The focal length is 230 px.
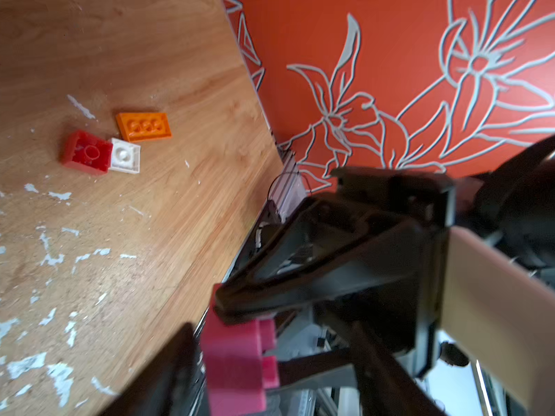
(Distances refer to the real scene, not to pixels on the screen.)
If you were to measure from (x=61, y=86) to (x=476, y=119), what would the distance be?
71.8 centimetres

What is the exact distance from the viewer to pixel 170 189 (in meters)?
0.324

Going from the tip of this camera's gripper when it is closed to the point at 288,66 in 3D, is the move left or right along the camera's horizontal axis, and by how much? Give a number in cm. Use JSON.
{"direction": "right", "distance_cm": 2.9}

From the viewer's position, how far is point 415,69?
19.79 inches

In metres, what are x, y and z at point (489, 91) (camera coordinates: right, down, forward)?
(0.436, -0.226, 0.485)

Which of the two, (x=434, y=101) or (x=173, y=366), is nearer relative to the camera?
(x=173, y=366)

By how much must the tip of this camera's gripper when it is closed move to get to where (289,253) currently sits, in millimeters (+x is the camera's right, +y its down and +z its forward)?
(10, -22, 45)

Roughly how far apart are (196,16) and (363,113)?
0.411 metres

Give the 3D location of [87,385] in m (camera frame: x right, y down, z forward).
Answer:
(-0.185, 0.161, 0.225)

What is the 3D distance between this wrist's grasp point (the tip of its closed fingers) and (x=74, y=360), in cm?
24.0

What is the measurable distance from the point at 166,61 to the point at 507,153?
0.719 meters

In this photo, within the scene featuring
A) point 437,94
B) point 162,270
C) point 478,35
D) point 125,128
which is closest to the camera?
point 125,128

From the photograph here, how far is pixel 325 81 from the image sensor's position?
56.8cm

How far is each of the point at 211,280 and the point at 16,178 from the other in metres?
0.260

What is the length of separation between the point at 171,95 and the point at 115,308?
0.272m

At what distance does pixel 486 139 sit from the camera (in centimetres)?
53.5

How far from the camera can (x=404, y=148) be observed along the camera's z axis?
0.599 meters

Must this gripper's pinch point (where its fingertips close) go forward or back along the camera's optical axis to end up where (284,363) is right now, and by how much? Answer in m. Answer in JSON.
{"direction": "forward", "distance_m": 0.035}

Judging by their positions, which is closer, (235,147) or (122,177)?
(122,177)

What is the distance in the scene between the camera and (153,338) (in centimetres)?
28.8

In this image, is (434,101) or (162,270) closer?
(162,270)

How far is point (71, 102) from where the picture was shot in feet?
0.744

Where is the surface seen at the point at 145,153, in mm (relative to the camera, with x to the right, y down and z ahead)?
(-171, -66, 295)

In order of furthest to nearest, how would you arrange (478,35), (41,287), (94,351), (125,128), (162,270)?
(478,35) → (162,270) → (125,128) → (94,351) → (41,287)

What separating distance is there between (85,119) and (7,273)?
147 mm

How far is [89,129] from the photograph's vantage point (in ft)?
0.786

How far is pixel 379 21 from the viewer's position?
47.6 cm
